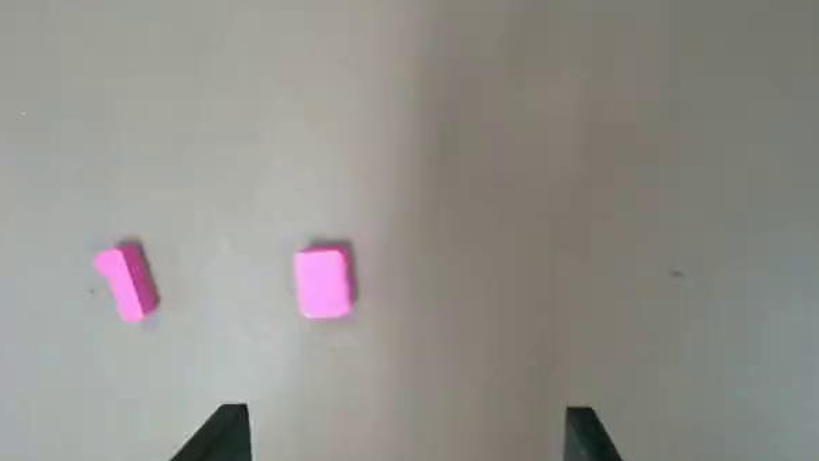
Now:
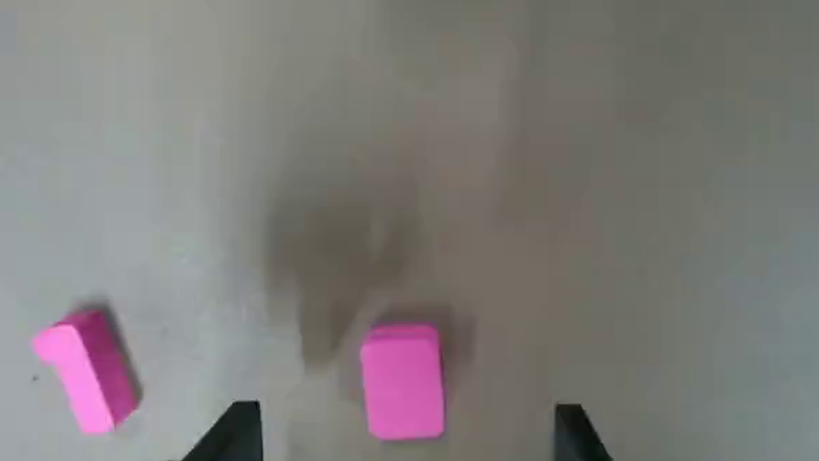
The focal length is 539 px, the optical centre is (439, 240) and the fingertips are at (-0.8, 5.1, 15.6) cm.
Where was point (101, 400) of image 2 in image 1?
[136, 300]
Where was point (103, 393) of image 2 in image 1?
[137, 296]
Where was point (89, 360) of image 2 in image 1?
[129, 274]
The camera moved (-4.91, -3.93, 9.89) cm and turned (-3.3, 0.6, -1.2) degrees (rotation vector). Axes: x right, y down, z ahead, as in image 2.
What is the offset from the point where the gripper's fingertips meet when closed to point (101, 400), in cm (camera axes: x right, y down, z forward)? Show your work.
Same point in image 1: (136, 300)
Lens distortion: small
With the camera's turn undone = (136, 300) rotated by (3.3, -0.6, 1.2) degrees = (129, 263)
Disparity in y = 263 - 400 = -137 px
Pixels from centre = 263 - 240 = 23 px
Depth = (focal length * move down - pixels from centre * move ahead) / disparity = (539 * (-3.93) - 23 * 9.89) / (-137) = (-2118.27 - 227.47) / (-137) = -2345.74 / (-137) = 17.1 cm
Right of the camera = (x - centre x) * depth / focal length = (101 - 439) * 17.1 / 539 = -10.7 cm
Down from the camera = (y - centre y) * depth / focal length = (400 - 240) * 17.1 / 539 = 5.1 cm
Offset = (right, down, depth) - fingertips = (-10.7, 5.1, 17.1) - (-0.8, 5.1, 15.6) = (-9.9, 0.0, 1.5) cm
Between the fingers? no
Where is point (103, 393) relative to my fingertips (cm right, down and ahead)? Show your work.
Same point in image 1: (137, 296)
Lens distortion: small
With the camera's turn undone = (137, 296) rotated by (3.3, -0.6, 1.2) degrees = (130, 259)
Disparity in y = 259 - 393 = -134 px
Pixels from centre = 259 - 240 = 19 px
Depth = (focal length * move down - pixels from centre * move ahead) / disparity = (539 * (-3.93) - 19 * 9.89) / (-134) = (-2118.27 - 187.91) / (-134) = -2306.18 / (-134) = 17.2 cm
Right of the camera ≈ -10.9 cm
Down from the camera ≈ 5.0 cm
Offset = (right, down, depth) - fingertips = (-10.9, 5.0, 17.2) - (-0.8, 5.1, 15.6) = (-10.1, -0.1, 1.6) cm
Between the fingers? no
